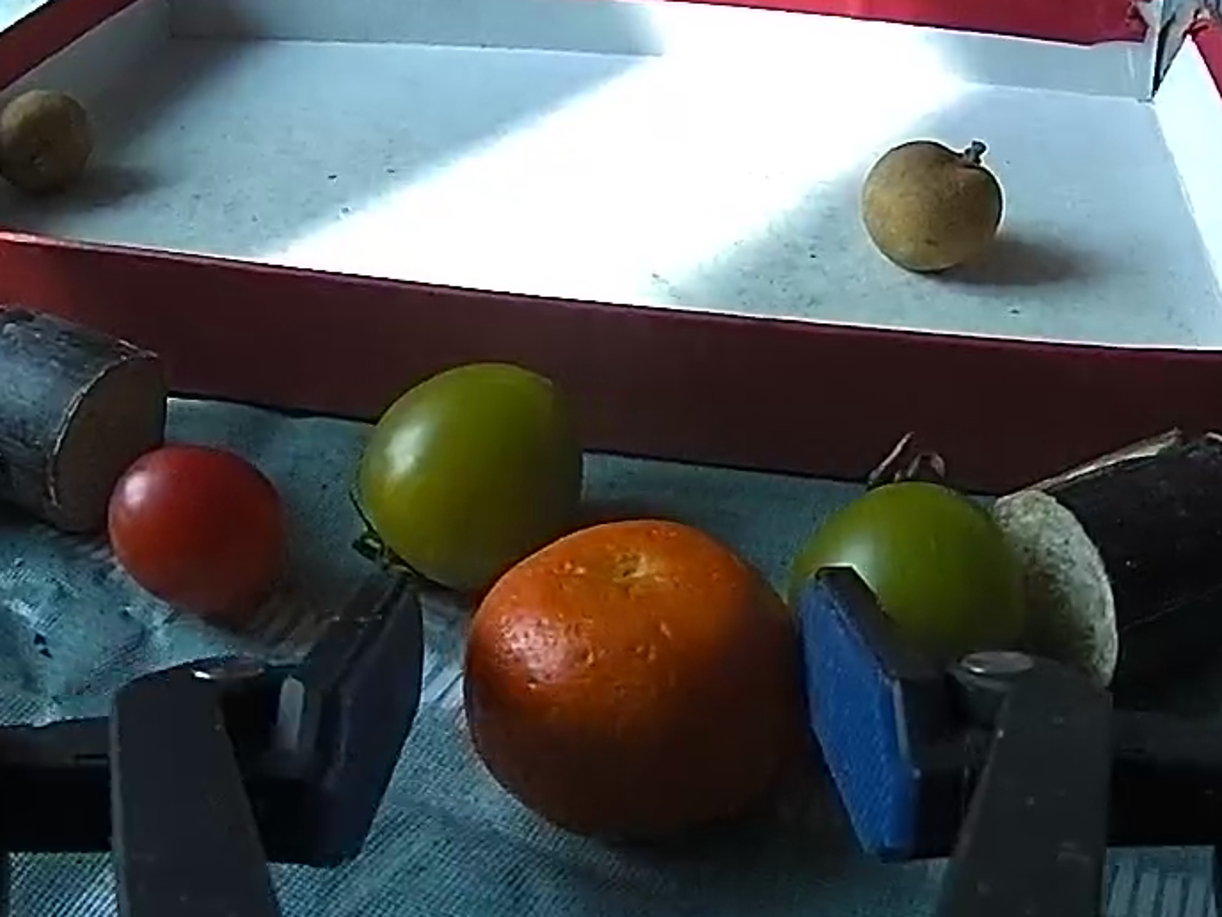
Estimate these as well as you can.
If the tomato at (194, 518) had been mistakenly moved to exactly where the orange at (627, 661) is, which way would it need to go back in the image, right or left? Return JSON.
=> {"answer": "left"}
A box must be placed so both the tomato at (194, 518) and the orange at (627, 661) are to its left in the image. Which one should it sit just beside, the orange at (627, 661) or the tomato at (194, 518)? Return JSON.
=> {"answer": "the orange"}
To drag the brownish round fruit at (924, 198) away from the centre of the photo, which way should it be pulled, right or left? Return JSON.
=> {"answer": "right"}
